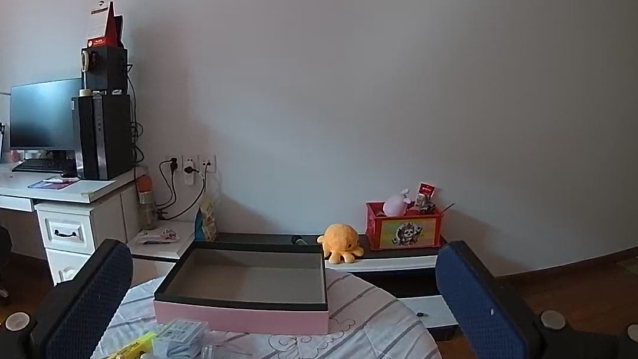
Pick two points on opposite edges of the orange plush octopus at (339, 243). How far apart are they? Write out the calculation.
Physical size ≈ 17.7 cm
Endpoints: (332, 224), (348, 263)
Apparent size = √((348 - 332)² + (263 - 224)²) = 42 px
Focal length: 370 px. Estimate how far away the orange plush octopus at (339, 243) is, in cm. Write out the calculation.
Depth = focal length · physical size / apparent size = 370 · 17.7 / 42 = 155.9 cm
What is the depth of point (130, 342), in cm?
46.4
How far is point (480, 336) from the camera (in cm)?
7.7
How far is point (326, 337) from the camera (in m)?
0.50
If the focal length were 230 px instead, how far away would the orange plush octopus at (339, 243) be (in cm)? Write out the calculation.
Depth = focal length · physical size / apparent size = 230 · 17.7 / 42 = 96.9 cm
